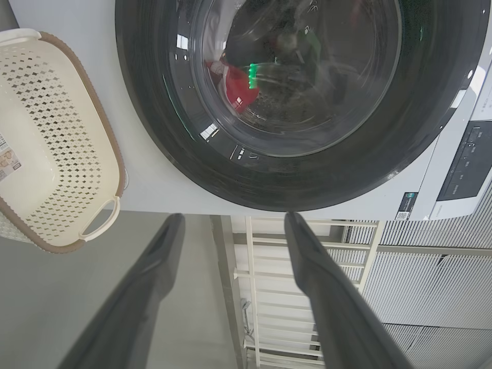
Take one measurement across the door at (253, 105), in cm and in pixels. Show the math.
Actual span ≈ 43.6 cm
Opposite edges: (134, 105), (449, 105)
Span in the image = 449 - 134 = 315 px
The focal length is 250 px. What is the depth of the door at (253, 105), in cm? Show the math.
Distance from the camera = focal length · actual span / span in the image = 250 · 43.6 / 315 = 34.6 cm
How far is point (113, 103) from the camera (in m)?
0.434
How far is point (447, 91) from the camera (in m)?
0.296
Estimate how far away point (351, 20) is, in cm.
32.8
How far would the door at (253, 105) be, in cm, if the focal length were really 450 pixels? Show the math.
Distance from the camera = focal length · actual span / span in the image = 450 · 43.6 / 315 = 62.3 cm
